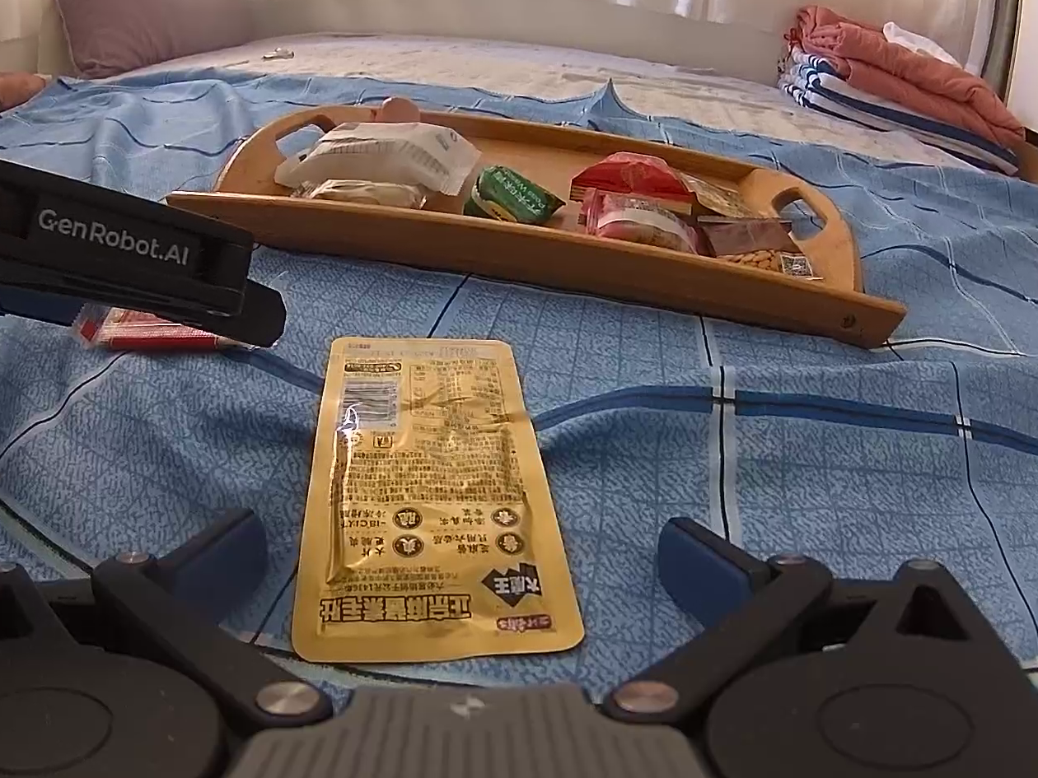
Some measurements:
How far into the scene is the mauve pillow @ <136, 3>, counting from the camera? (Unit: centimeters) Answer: roughly 112.9 cm
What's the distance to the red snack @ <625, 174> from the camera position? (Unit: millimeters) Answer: roughly 300 mm
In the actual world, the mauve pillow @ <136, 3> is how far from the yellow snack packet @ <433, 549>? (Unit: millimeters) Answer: roughly 1588 mm
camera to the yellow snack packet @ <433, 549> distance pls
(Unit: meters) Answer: roughly 0.145 m
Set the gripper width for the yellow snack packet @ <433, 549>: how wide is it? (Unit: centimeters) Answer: roughly 6.4 cm
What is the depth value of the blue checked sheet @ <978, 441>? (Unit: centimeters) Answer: roughly 17.7 cm
